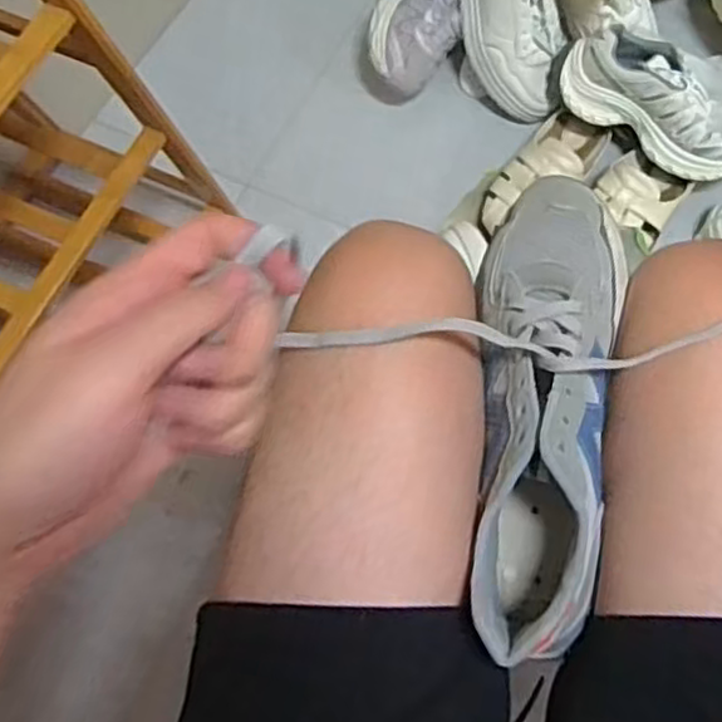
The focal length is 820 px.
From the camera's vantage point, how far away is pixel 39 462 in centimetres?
30.5

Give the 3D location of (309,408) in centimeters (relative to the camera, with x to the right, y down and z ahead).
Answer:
(-2.4, 2.1, 49.8)

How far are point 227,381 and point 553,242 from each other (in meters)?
0.238

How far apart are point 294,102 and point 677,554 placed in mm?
852

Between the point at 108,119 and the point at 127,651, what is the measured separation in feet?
2.073

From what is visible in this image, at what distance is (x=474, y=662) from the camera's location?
48.7cm

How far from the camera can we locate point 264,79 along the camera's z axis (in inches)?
44.49

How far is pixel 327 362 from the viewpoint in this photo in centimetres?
49.9

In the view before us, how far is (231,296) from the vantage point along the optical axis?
34.3 centimetres

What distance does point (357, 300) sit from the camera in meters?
0.506

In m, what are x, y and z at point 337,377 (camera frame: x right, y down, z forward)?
(-0.010, 0.005, 0.495)

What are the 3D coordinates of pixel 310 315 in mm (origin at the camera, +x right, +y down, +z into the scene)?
(-27, -32, 526)

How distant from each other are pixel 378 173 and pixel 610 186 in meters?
0.312

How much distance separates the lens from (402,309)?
49.7 centimetres

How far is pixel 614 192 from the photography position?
93.9 cm

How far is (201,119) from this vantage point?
1112 mm
